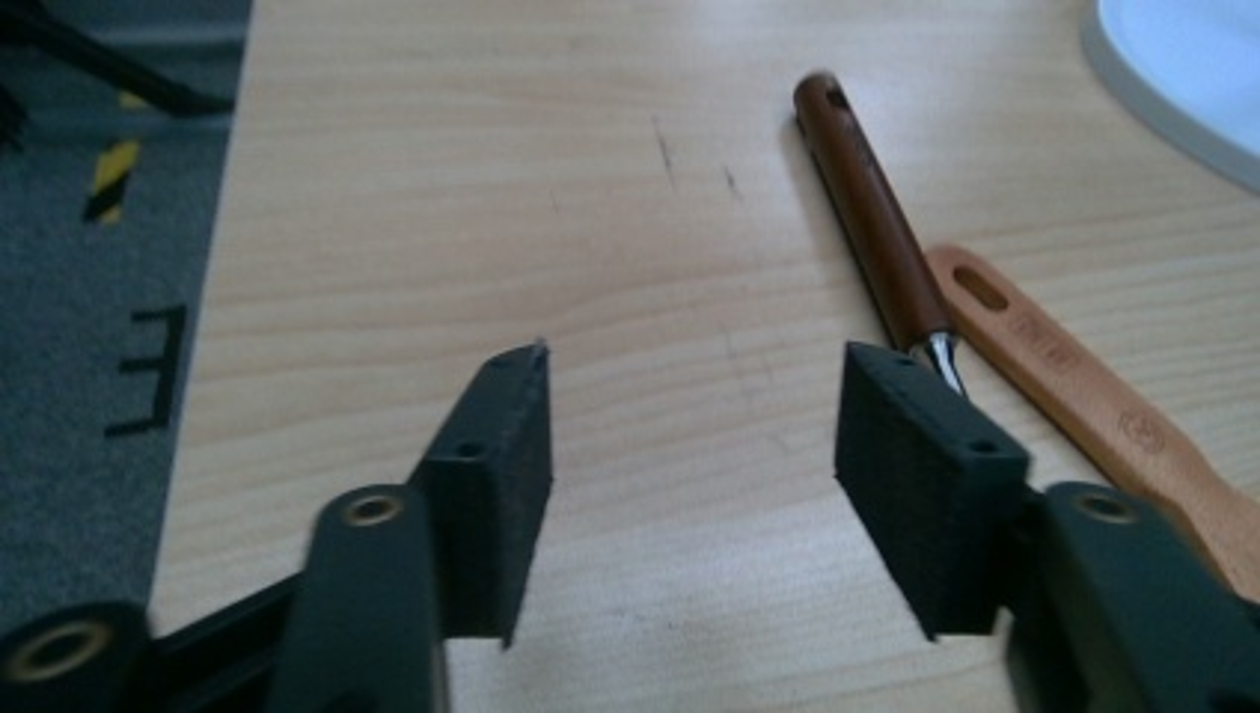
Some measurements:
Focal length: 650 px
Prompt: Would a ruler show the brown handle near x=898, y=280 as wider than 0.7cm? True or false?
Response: true

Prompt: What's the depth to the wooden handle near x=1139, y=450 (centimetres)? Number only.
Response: 17.0

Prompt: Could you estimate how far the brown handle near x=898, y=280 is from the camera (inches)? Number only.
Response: 7.5

